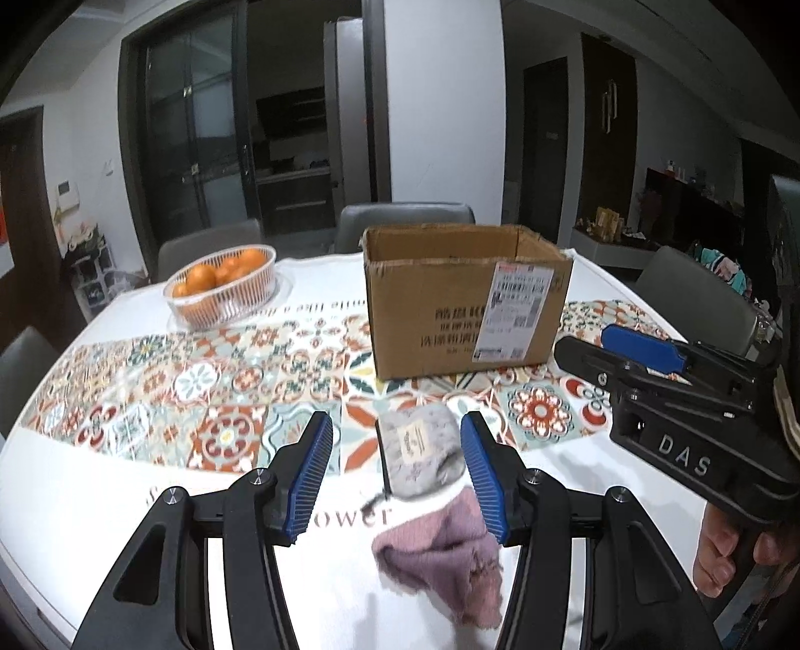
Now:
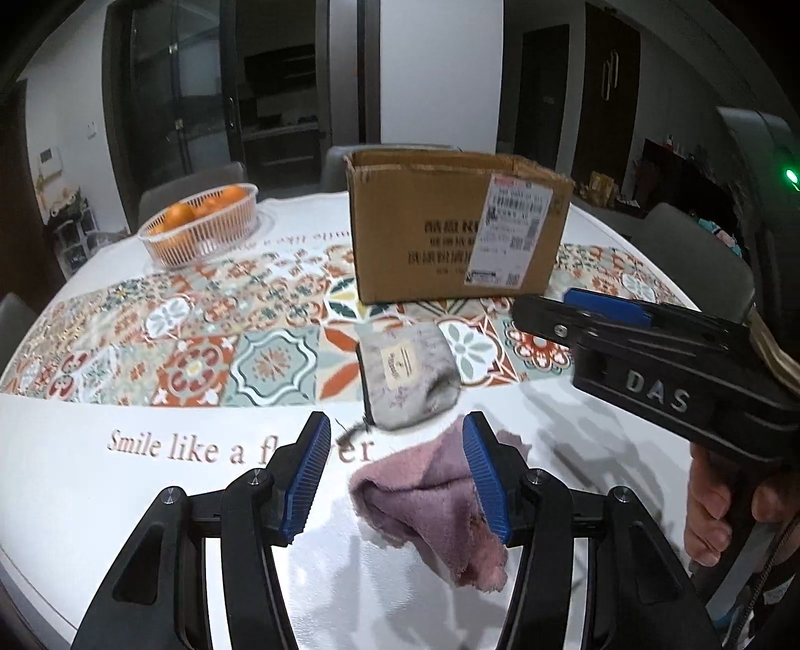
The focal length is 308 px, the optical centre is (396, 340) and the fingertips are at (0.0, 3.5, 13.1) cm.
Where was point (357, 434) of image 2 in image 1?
[377, 502]
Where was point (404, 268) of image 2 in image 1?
[417, 350]
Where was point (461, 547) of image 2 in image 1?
[464, 595]
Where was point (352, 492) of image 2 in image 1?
[375, 554]
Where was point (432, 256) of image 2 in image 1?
[443, 339]
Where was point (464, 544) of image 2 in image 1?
[466, 593]
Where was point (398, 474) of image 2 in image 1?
[413, 538]
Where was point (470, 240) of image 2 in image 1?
[477, 323]
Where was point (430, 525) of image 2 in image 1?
[439, 577]
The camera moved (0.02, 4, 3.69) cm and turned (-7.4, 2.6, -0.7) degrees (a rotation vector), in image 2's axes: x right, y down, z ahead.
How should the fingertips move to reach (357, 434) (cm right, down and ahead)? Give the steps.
In image 1: (377, 502)
Lens distortion: too large to triangulate
Depth by eye ~ 22.6 cm
Right of the camera ~ -3.0 cm
Down from the camera ~ 7.2 cm
Offset = (right, down, depth) - fingertips = (-3.0, 7.2, 22.6) - (0.0, 3.5, 13.1) = (-3.0, 3.7, 9.5) cm
If I closed now, would that point be between the fingertips? no
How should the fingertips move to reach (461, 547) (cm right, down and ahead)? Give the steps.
In image 1: (464, 595)
Lens distortion: too large to triangulate
Depth by eye ~ 14.2 cm
Right of the camera ~ 3.7 cm
Down from the camera ~ 11.6 cm
Offset = (right, down, depth) - fingertips = (3.7, 11.6, 14.2) - (0.0, 3.5, 13.1) = (3.7, 8.1, 1.1) cm
If I closed now, would that point be between the fingertips? no
